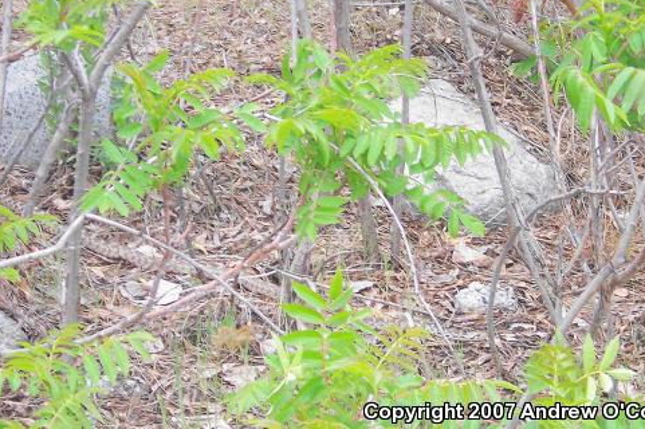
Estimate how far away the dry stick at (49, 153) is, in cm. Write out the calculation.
Edge pixels: (73, 103), (24, 214)
True size ≈ 41.7 cm
Size in the image = √((73 - 24)² + (214 - 103)²) = 121 px
Focal length ≈ 970 px
Depth = focal length × true size / size in the image = 970 × 41.7 / 121 = 334.3 cm
